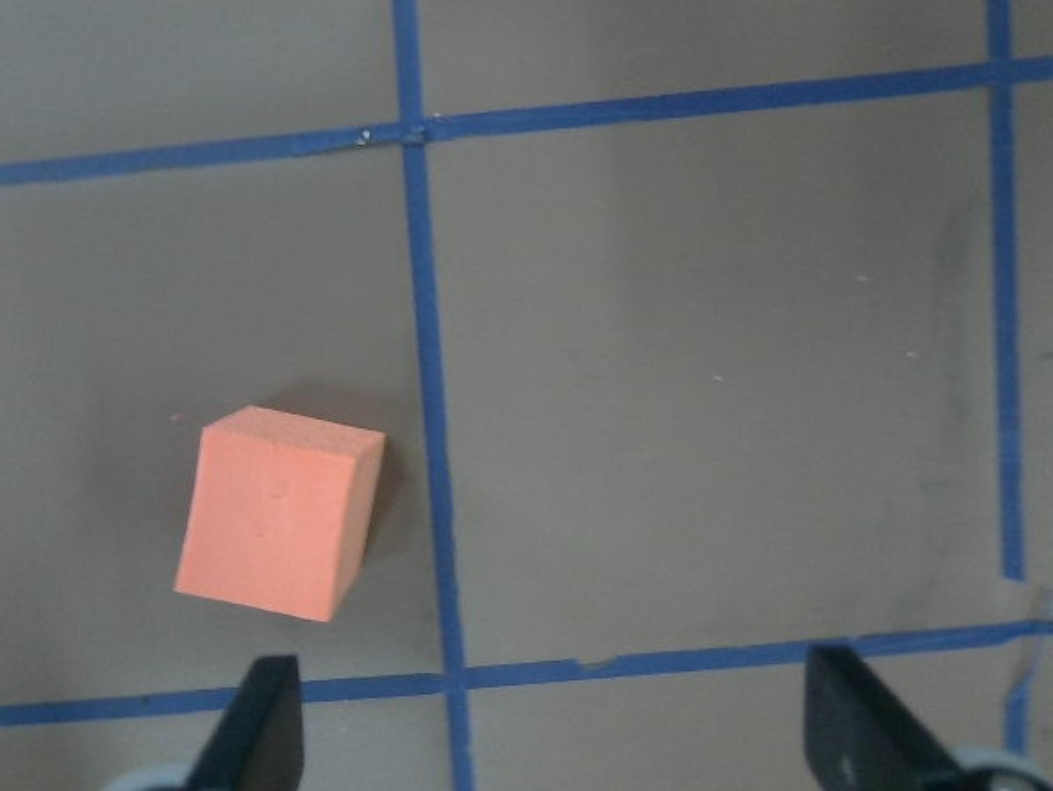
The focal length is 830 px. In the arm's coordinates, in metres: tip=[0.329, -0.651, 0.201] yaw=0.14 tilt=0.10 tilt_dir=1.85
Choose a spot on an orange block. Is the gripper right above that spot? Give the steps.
Orange block: at (286, 481)
Spot straight below the gripper: (524, 502)
Offset right in the image ≈ -0.086 m
Offset up in the image ≈ 0.019 m
Image right, in the arm's axes = (cos(yaw), sin(yaw)) = (cos(0.14), sin(0.14)) = (0.990, 0.140)
Image up, in the arm's axes = (-sin(yaw), cos(yaw)) = (-0.140, 0.990)
Move = offset right × image right + offset up × image up = -0.086 × (0.990, 0.140) + 0.019 × (-0.140, 0.990) = (-0.088, 0.007) m
New position = tip + move = (0.329, -0.651) + (-0.088, 0.007) = (0.241, -0.644) m
Distance to move = √((-0.088)² + 0.007²) = 0.088 m
Lined up (within 0.02 m)? 0.088 ≥ 0.02, so no
